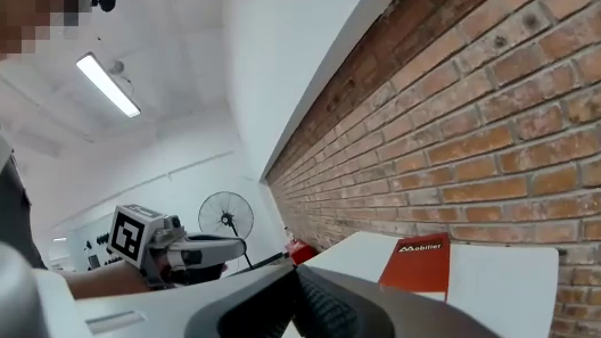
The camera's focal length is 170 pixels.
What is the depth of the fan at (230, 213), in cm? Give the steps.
Real size: about 79.9 cm
Edge pixels: (199, 209), (253, 217)
Apparent size = sqrt((253 - 199)^2 + (217 - 209)^2) = 55 px
Distance from the camera = focal length * real size / apparent size = 170 * 79.9 / 55 = 247.0 cm
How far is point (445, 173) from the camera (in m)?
0.389
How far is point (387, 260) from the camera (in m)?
0.520
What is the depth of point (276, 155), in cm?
157.5
